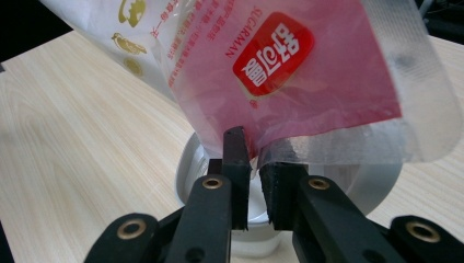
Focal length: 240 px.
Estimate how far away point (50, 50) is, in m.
0.455
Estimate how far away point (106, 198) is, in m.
0.259
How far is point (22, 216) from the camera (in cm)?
25.5
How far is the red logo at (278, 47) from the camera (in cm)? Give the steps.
True size ≈ 2.6 cm
Edge pixels: (247, 88), (297, 23)
Size in pixels = √((297 − 247)² + (88 − 23)²) = 82 px
Depth = focal length × true size ÷ size in pixels = 240 × 2.6 ÷ 82 = 7.6 cm
